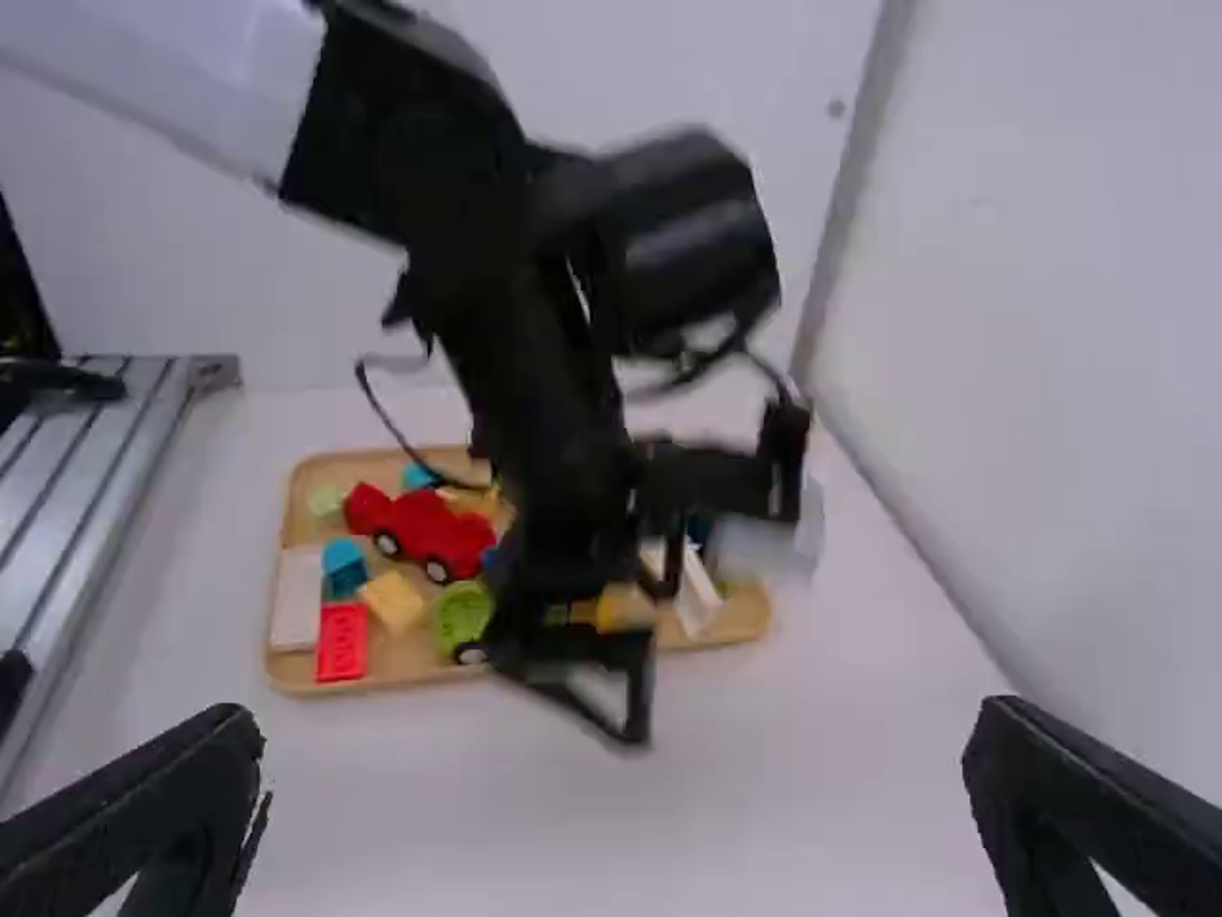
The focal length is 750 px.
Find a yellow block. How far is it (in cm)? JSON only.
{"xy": [388, 593], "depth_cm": 55.6}
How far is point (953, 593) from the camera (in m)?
0.68
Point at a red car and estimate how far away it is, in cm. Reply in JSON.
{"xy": [413, 526], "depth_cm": 59.8}
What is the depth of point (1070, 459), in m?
0.54
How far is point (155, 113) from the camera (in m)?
0.19
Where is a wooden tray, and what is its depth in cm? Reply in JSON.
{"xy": [401, 660], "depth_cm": 53.4}
